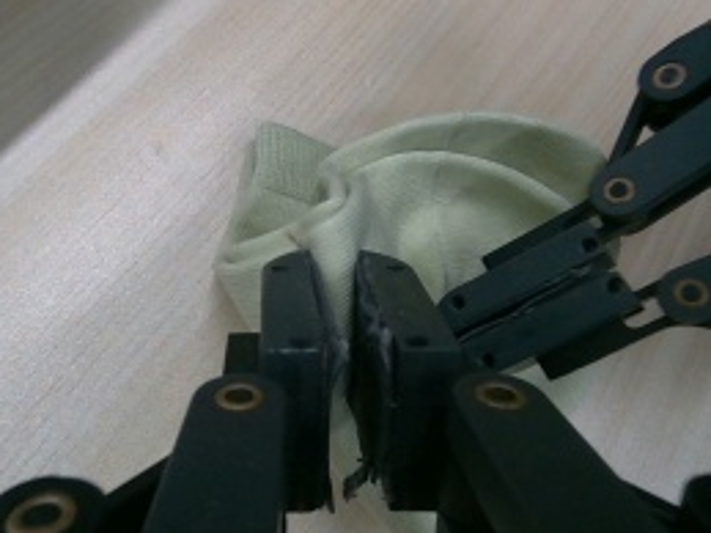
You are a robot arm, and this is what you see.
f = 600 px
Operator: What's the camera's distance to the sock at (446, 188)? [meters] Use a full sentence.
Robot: From where the picture was taken, the sock at (446, 188) is about 0.133 m away.
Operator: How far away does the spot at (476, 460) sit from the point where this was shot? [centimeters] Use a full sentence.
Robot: The distance between the lens and the spot at (476, 460) is 6.2 cm.
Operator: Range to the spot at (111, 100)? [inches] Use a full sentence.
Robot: The depth of the spot at (111, 100) is 5.9 in.
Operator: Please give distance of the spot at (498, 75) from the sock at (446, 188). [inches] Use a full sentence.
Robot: Taking depth into account, the spot at (498, 75) and the sock at (446, 188) are 2.8 in apart.
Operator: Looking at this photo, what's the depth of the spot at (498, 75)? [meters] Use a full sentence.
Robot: The spot at (498, 75) lies at roughly 0.186 m from the camera.
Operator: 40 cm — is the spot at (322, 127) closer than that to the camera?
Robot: yes
